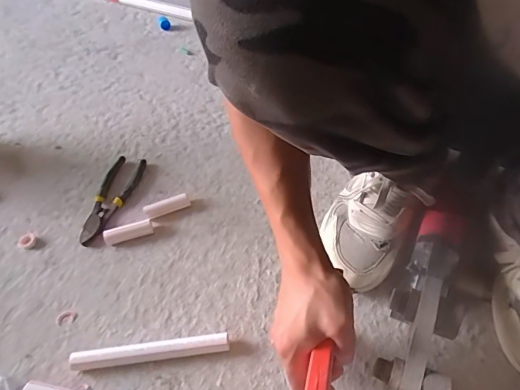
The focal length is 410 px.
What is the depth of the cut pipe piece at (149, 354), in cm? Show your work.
Opposite edges: (68, 362), (228, 341)
Physical size parallel to the image plane ≈ 18.2 cm
Apparent size = √((228 − 68)² + (362 − 341)²) = 161 px
Depth = focal length × physical size ÷ apparent size = 410 × 18.2 ÷ 161 = 46.3 cm
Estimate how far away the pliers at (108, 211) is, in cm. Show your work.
Opposite edges: (143, 159), (81, 244)
Physical size parallel to the image plane ≈ 15.8 cm
Apparent size = √((143 − 81)² + (244 − 159)²) = 105 px
Depth = focal length × physical size ÷ apparent size = 410 × 15.8 ÷ 105 = 61.7 cm
